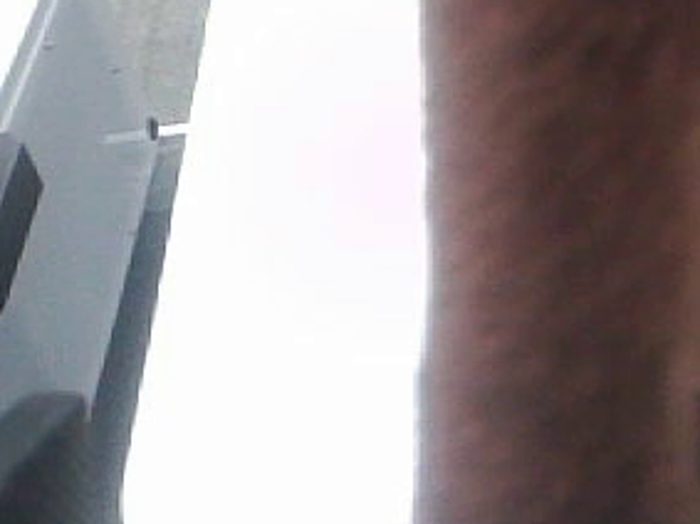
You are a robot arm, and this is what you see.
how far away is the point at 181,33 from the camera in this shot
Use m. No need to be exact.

around 2.17 m

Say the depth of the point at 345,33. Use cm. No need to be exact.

around 54 cm

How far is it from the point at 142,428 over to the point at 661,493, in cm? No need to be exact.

around 34 cm

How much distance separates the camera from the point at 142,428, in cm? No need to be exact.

around 41 cm

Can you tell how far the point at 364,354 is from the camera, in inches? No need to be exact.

around 16 in

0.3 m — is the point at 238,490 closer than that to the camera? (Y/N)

N

